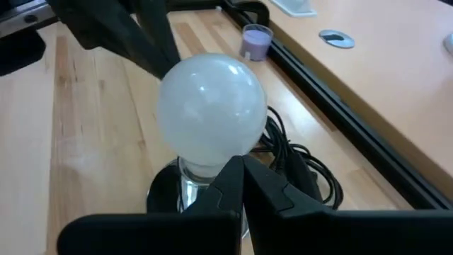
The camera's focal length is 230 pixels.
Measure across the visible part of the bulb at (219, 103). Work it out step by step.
True span: about 6.2 cm
Edge pixels: (166, 141), (256, 77)
Span in the image = sqrt((256 - 166)^2 + (141 - 77)^2) = 110 px
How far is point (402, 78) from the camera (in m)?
0.403
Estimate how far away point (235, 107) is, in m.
0.118
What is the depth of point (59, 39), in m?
0.378
